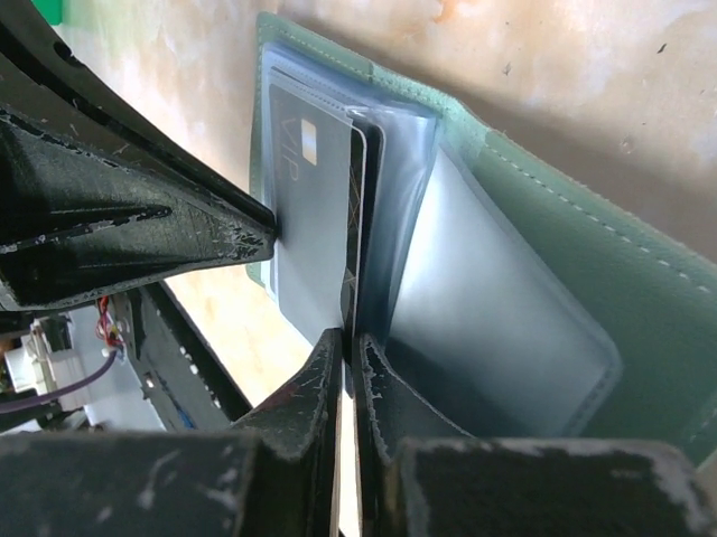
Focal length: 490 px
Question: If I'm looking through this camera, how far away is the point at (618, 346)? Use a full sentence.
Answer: In this image, the depth of the point at (618, 346) is roughly 3.7 inches.

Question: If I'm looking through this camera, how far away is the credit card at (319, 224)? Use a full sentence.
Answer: In this image, the depth of the credit card at (319, 224) is roughly 5.7 inches.

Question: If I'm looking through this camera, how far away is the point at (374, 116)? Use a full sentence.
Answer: In this image, the depth of the point at (374, 116) is roughly 4.5 inches.

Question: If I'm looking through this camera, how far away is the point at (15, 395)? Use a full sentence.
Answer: In this image, the depth of the point at (15, 395) is roughly 51.3 inches.

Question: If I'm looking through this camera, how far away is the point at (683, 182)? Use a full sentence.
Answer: In this image, the depth of the point at (683, 182) is roughly 3.2 inches.

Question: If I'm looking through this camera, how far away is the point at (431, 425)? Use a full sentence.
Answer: In this image, the depth of the point at (431, 425) is roughly 3.1 inches.

